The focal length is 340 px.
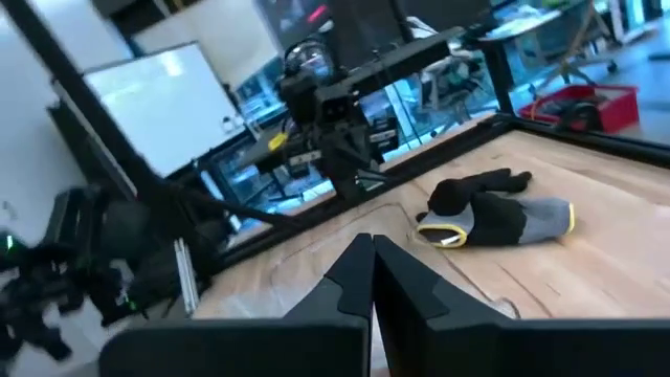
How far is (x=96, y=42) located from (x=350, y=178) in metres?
2.983

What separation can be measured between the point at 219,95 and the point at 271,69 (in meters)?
0.541

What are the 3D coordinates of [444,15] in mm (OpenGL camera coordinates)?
(774, 1314, -2522)

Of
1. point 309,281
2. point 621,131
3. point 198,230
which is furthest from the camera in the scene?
point 621,131

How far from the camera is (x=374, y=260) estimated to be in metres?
0.085

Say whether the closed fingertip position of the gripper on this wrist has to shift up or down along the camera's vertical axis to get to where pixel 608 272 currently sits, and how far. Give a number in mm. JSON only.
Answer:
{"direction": "down", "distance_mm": 58}

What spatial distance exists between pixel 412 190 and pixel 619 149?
0.326 m

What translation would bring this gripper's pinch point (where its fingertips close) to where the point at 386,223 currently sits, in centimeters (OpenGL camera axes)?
(7.0, -4.1, -49.1)

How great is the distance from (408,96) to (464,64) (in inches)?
22.01

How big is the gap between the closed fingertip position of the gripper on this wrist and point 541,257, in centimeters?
33.6

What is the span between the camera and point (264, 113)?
3.246 metres

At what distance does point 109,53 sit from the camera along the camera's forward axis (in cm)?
270.7

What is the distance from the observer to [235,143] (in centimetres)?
320.7

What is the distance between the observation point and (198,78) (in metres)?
2.994

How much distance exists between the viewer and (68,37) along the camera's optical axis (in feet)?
8.333

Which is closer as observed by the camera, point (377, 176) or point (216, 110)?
point (377, 176)

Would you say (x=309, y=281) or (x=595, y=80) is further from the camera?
(x=595, y=80)

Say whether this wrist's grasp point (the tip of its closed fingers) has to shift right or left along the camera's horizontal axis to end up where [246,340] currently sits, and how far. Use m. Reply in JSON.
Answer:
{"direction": "left", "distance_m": 0.020}

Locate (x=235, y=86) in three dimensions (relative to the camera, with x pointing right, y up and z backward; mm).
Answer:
(-989, 966, -3136)

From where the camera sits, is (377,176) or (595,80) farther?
(595,80)

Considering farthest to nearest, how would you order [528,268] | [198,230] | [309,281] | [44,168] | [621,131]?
1. [44,168]
2. [621,131]
3. [198,230]
4. [309,281]
5. [528,268]

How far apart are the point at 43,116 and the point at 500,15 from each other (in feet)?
12.436

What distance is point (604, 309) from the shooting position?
0.283 meters

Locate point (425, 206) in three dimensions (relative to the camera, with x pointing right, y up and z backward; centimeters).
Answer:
(14.7, -2.9, -58.9)

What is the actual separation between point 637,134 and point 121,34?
3.781 meters

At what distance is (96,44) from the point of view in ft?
8.697

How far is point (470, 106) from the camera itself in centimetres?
302.7
